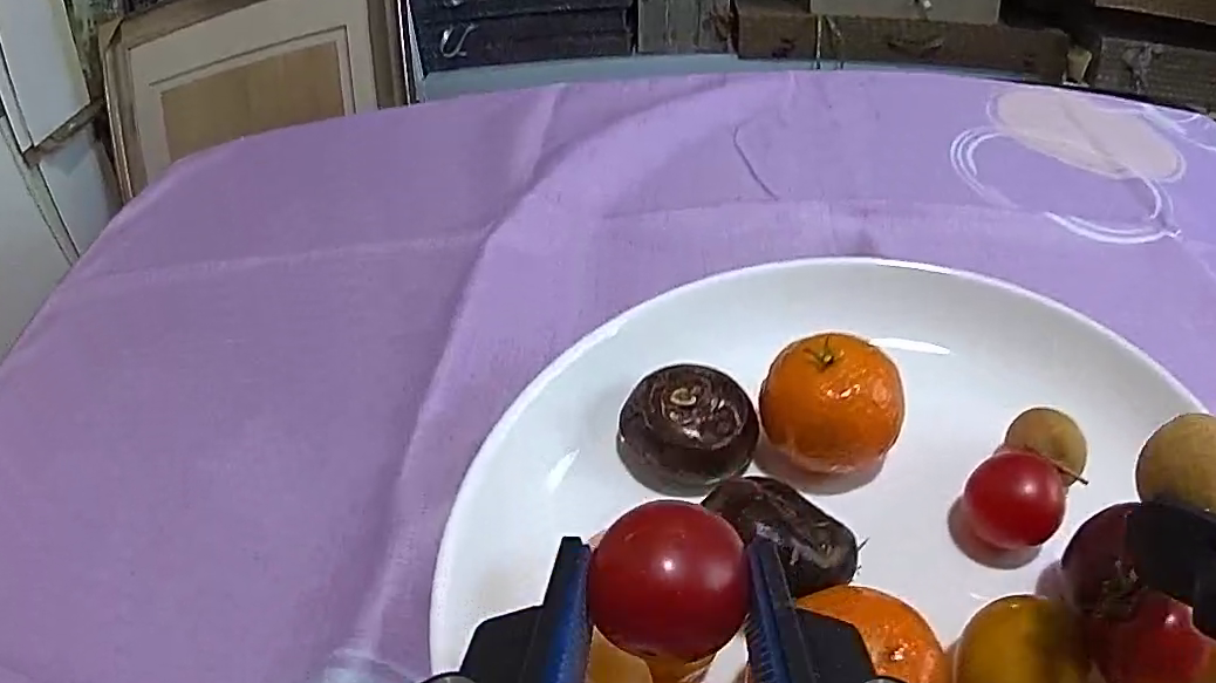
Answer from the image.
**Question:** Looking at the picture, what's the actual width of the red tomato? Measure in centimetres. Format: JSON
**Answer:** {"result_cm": 2.6}

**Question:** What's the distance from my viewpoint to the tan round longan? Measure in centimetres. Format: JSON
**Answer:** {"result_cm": 10.7}

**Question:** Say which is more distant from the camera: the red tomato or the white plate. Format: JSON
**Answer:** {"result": "white plate"}

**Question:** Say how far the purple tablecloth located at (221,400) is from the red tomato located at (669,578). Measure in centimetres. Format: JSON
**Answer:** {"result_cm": 27.6}

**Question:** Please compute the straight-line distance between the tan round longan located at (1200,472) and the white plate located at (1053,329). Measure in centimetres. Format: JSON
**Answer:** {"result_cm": 15.2}

